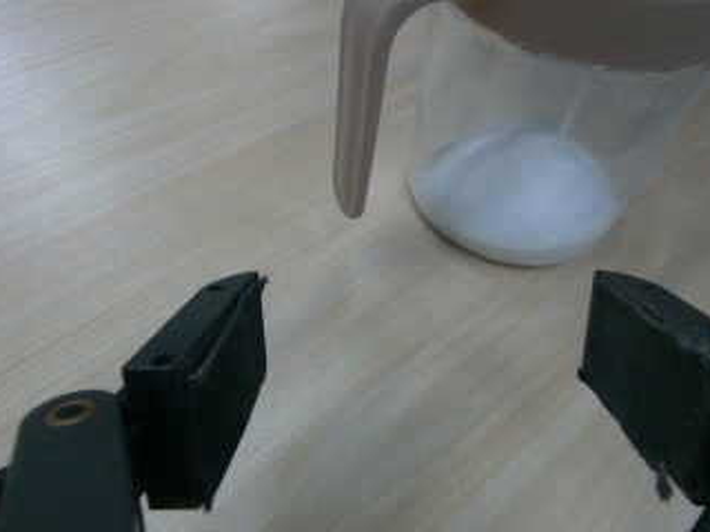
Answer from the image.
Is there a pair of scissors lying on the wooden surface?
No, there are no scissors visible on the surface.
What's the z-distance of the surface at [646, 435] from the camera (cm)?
7 cm
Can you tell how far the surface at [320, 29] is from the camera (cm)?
25 cm
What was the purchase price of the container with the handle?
The purchase price cannot be determined from the photo.
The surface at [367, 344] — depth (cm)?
15 cm
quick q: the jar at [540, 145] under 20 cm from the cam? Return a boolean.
True
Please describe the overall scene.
A transparent container with a beige-brown handle and top stands on a light wood-grain surface, holding a white substance at its bottom. Two dark gripper fingers with worn edges extend into view from the lower left and right. The surface between the fingers is empty.
